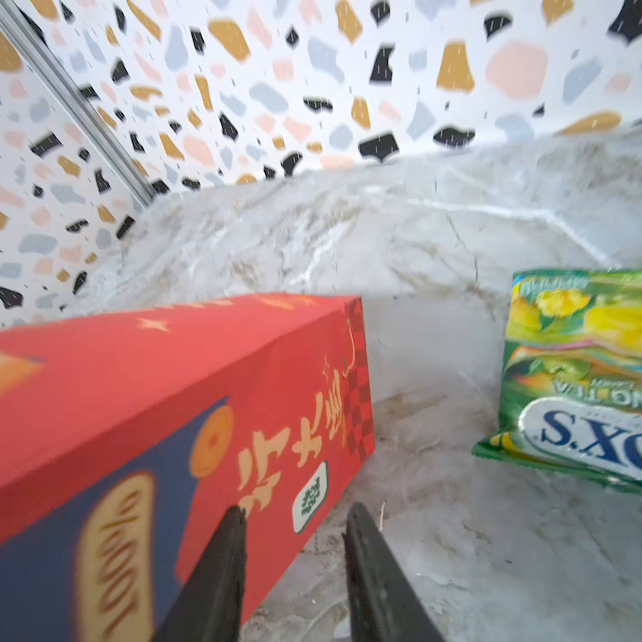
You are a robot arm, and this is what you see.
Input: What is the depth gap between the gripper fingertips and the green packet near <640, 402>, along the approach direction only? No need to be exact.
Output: about 0.10 m
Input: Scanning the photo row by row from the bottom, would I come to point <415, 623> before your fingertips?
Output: yes
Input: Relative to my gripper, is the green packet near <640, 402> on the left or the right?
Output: right
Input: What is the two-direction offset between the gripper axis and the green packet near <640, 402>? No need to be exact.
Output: 0.19 m to the right, then 0.04 m down
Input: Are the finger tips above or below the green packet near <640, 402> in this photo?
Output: below
